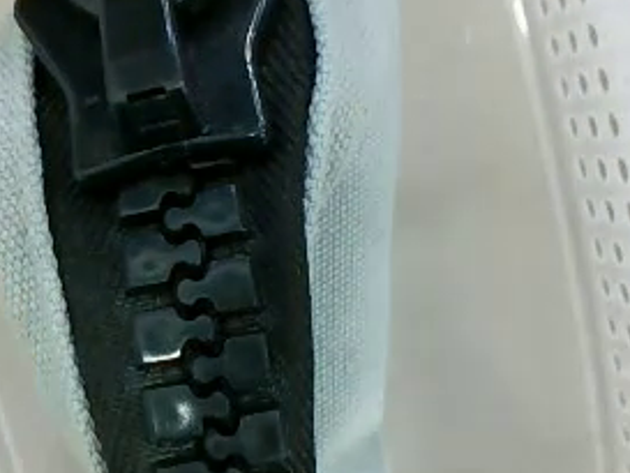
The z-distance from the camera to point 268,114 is 8.8 cm.
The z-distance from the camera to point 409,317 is 25.0 cm.
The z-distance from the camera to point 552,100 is 24.3 cm.
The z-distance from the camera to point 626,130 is 21.2 cm.
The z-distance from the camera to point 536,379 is 25.6 cm.
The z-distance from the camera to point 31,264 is 8.8 cm.
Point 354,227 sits 10.3 cm from the camera.
